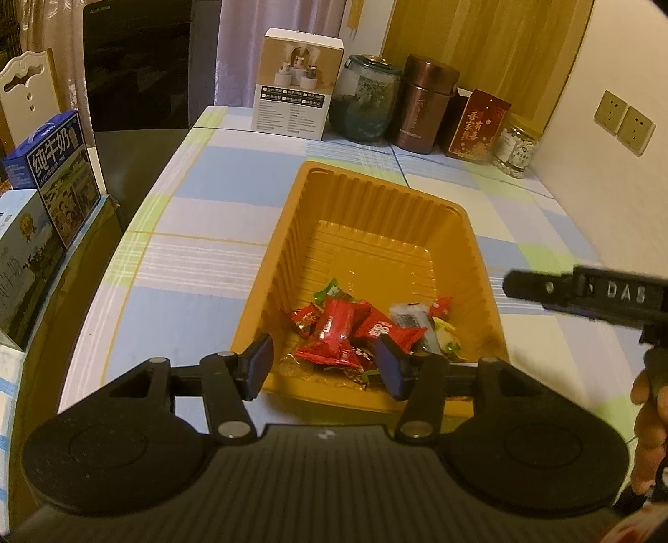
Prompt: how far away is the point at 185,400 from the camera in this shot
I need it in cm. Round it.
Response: 21 centimeters from the camera.

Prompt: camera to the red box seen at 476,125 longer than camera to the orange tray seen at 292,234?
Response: yes

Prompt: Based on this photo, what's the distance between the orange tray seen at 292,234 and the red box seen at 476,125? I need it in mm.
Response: Looks like 518 millimeters.

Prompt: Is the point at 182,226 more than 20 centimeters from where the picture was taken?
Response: yes

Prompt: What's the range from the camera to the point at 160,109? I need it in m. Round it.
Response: Somewhere near 0.63 meters.

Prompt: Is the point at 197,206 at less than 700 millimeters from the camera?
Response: yes

